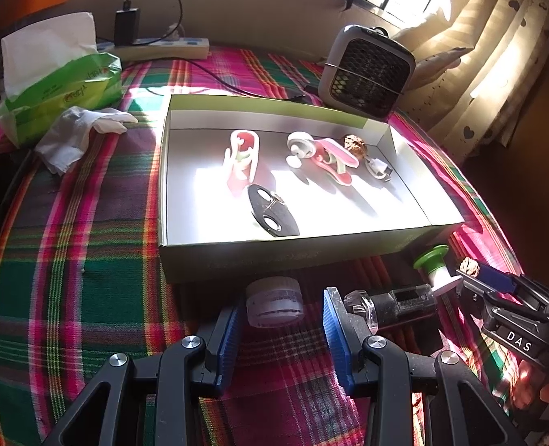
Prompt: What depth would a depth sensor at the camera report for the small jar near x=275, y=302? Reply in plain English.
Response: It's roughly 10.5 centimeters from the lens.

Prompt: Next, the distance between the small jar near x=275, y=302 and the point at x=105, y=247. Reply in plain English.
Response: ~10.1 centimeters

Prompt: Tell me whether the point at x=105, y=247 is closer to the camera than the point at x=481, y=239.
Response: Yes.

